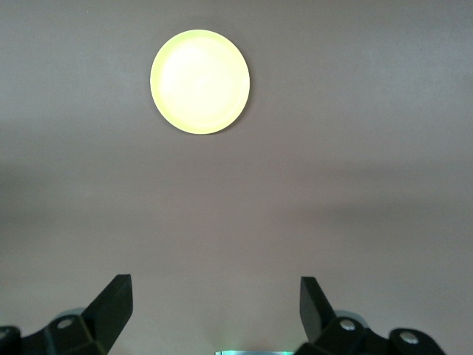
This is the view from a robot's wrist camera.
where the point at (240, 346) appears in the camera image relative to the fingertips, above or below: below
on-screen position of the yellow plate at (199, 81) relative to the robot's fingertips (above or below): above
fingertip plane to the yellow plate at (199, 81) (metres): 0.40
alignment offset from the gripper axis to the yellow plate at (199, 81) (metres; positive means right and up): (-0.06, 0.20)
